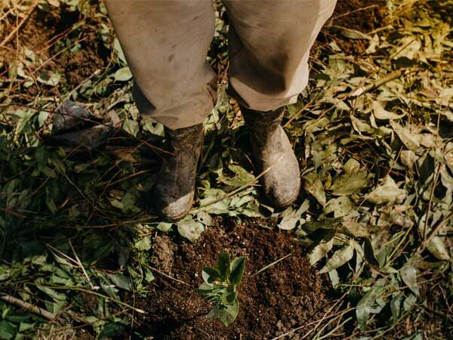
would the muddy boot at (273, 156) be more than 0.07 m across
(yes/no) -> Yes
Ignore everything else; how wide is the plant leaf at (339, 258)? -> About 0.04 m
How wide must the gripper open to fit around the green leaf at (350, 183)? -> About 0.06 m
